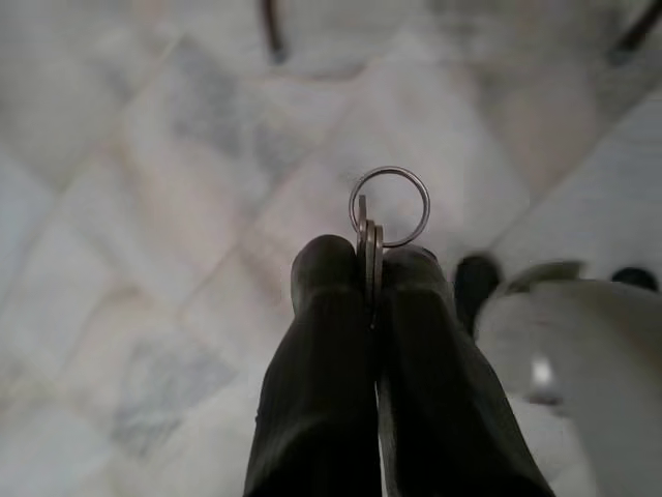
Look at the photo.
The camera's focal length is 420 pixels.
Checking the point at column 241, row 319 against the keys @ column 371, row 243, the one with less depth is the keys @ column 371, row 243.
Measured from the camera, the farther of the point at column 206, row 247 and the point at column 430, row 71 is the point at column 206, row 247.
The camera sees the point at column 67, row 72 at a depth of 80.8 centimetres.
